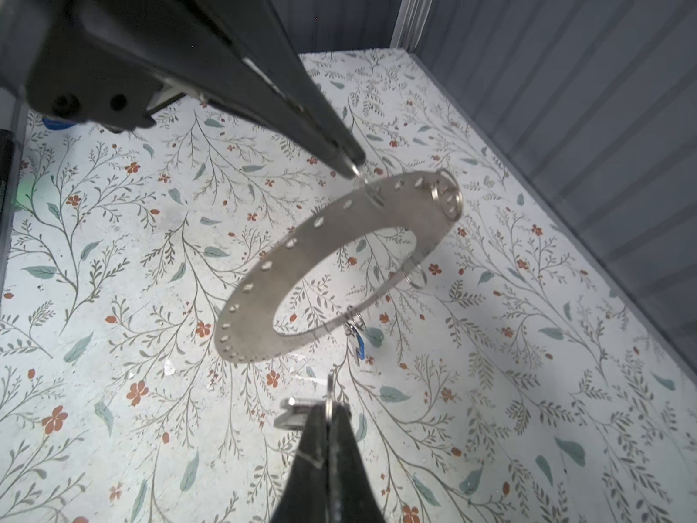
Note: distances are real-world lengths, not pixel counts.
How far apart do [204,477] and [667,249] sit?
591 mm

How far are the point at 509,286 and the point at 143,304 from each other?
17.39 inches

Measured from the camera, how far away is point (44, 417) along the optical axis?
0.778 feet

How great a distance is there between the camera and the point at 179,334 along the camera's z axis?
0.956ft

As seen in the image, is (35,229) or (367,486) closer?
(367,486)

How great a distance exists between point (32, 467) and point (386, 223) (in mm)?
333

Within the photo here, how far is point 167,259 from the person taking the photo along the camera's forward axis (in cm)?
32.6

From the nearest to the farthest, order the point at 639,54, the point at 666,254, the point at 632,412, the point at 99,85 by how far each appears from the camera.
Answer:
the point at 99,85
the point at 632,412
the point at 639,54
the point at 666,254

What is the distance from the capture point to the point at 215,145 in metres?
0.43

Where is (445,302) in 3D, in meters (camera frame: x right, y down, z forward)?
(0.118, 0.047, 0.372)

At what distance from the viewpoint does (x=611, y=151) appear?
1.428 feet

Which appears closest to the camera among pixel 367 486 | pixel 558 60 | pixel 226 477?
pixel 367 486

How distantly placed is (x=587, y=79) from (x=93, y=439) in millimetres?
706

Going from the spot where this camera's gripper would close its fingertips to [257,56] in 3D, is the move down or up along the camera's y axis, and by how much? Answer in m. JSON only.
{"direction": "up", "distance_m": 0.100}

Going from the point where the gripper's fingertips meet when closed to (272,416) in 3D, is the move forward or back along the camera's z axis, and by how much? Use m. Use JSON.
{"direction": "forward", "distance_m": 0.179}

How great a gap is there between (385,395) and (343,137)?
273 mm

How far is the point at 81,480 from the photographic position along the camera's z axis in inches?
8.83

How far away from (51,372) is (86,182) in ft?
0.74

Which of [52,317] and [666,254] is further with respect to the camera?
[666,254]

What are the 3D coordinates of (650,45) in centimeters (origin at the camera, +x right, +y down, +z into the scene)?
(36.4, -24.4, 37.6)

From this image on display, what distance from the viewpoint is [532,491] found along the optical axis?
291mm

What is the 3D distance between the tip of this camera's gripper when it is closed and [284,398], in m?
0.21

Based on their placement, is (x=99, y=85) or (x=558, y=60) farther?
(x=558, y=60)

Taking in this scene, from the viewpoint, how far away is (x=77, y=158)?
1.204ft

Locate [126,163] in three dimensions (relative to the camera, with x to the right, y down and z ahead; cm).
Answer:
(-30.6, -12.7, 37.9)

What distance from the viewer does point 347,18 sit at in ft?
2.04

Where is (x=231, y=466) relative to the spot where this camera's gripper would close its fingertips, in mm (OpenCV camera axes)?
(-94, 117, 155)
